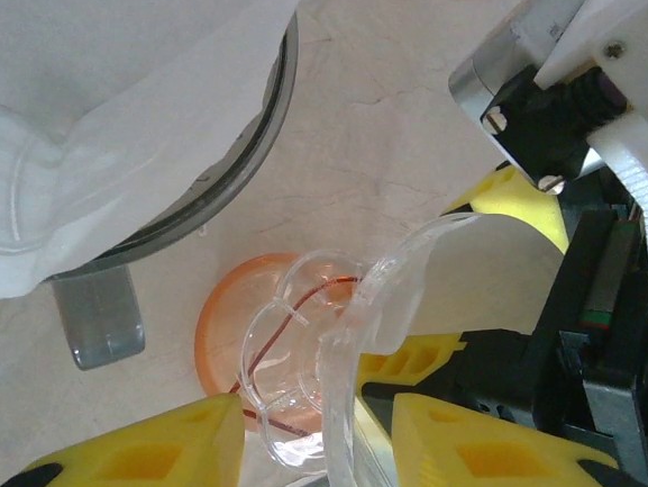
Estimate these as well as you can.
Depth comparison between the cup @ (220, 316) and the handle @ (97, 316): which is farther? The cup.
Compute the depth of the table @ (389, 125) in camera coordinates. 32.5 centimeters.
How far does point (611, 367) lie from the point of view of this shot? 9.6 centimeters.
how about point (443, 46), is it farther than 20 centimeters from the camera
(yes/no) Yes.
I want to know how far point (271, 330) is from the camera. 18.2 centimeters.
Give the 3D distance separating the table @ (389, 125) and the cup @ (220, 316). 18.2 centimeters.
